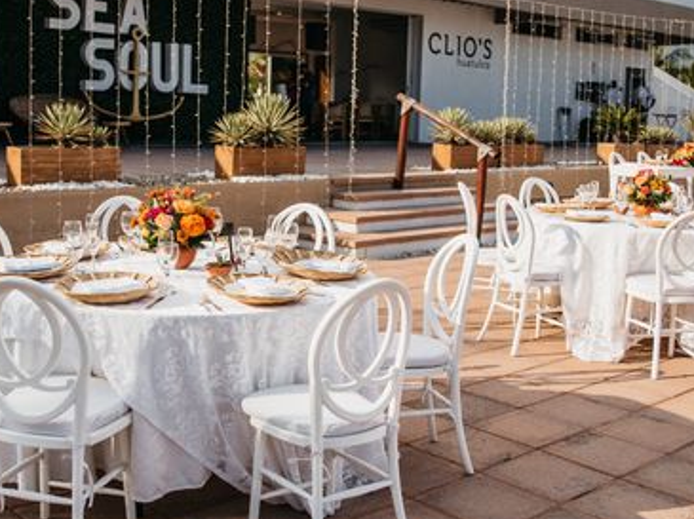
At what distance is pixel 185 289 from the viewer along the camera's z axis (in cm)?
323

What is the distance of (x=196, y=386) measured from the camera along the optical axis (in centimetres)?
292

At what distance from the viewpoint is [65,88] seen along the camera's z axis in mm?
12298

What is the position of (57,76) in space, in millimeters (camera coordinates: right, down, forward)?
(-4046, -2556, 12272)

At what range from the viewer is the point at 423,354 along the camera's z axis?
343 cm

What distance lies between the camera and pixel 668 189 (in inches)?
220

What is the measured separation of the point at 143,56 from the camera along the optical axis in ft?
42.8

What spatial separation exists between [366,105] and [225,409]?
53.1ft

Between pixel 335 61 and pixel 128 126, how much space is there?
7.16m

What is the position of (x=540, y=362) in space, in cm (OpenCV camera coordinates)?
(109, 57, 503)

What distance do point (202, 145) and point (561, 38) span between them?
9758mm

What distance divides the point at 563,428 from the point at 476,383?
706mm

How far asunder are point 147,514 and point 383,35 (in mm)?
17031

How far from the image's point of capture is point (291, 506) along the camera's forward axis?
311cm

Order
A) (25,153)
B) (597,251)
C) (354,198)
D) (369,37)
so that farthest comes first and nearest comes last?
(369,37), (354,198), (25,153), (597,251)

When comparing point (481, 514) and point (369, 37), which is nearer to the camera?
point (481, 514)

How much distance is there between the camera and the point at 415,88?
55.3 feet

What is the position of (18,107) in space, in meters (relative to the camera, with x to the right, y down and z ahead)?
(-4.48, -2.07, 11.96)

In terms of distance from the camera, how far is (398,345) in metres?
2.88

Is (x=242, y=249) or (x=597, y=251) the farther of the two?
(x=597, y=251)

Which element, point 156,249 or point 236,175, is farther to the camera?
point 236,175

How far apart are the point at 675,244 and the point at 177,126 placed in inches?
395

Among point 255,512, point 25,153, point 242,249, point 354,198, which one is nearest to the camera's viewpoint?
point 255,512
